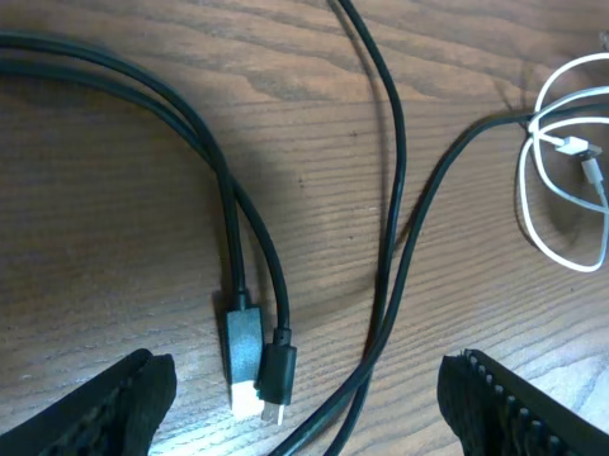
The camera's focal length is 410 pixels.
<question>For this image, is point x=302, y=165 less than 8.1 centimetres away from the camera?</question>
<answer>nope</answer>
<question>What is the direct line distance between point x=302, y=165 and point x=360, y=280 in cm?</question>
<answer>5.8 centimetres</answer>
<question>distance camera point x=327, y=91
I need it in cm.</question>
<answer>18.9 centimetres</answer>
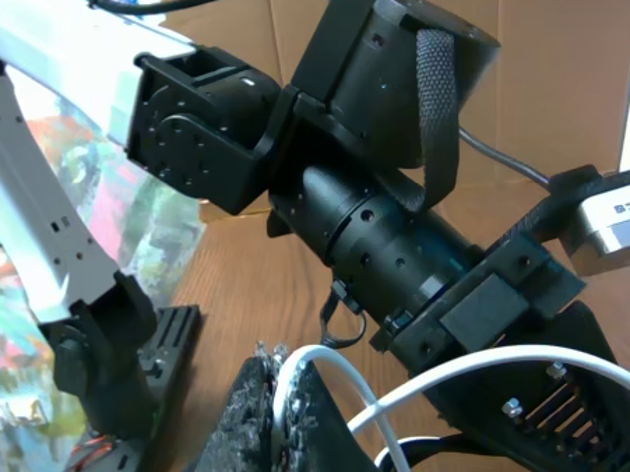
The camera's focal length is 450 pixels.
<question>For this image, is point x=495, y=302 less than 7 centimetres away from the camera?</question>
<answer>nope</answer>
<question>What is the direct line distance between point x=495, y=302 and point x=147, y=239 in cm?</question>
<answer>92.4 centimetres</answer>
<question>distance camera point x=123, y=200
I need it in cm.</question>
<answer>94.1 centimetres</answer>
